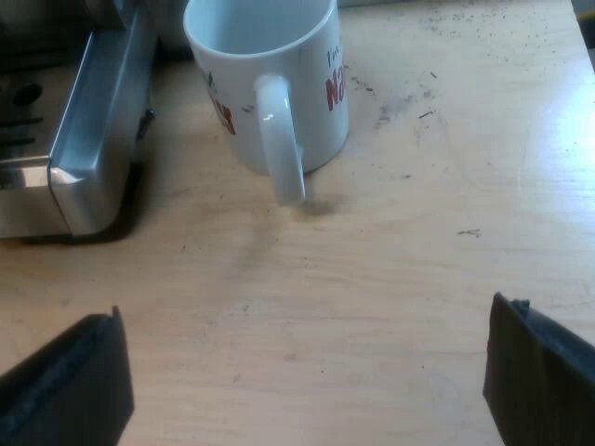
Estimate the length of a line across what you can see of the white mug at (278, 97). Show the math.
Physical size: about 7.8 cm
Edge pixels: (214, 104), (346, 91)
Size in the image = sqrt((346 - 214)^2 + (104 - 91)^2) = 133 px
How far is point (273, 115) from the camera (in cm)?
27.7
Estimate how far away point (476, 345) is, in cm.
28.3
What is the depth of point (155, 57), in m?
0.423
